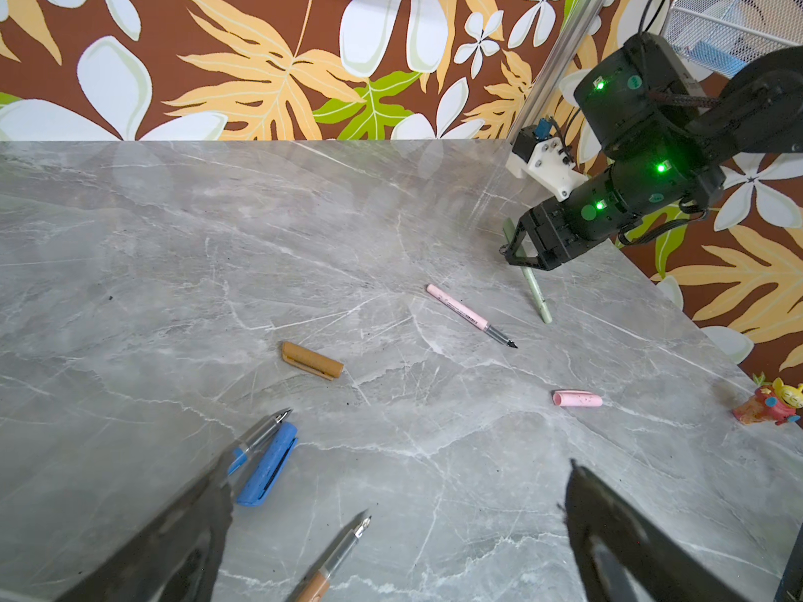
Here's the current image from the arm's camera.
If the image centre were the origin and the x-axis pointed left, would the pale green pen located at (535, 291)'s x value be negative or positive?

negative

If the blue pen located at (260, 433) slid sideways at a constant speed, which way, right or left, would get it out of the photo later?

right

If you read the image row by row starting at the bottom edge, which of the pink pen located at (434, 291) or the brown pen located at (317, 580) comes up first?

the brown pen

With +z pointing forward from the camera, does the pale green pen located at (535, 291) have the lesser z coordinate compared with the brown pen located at (317, 580)?

no

In a depth visualization where nearer surfaces are drawn brighter, which would appear brighter, the blue pen located at (260, 433) or the pink pen located at (434, 291)?

the blue pen

If the arm adds an item to the left end of the row formed by the brown pen located at (317, 580) and the pale green pen located at (535, 291), which one does it go next to, the pale green pen located at (535, 291) or the brown pen located at (317, 580)?

the brown pen

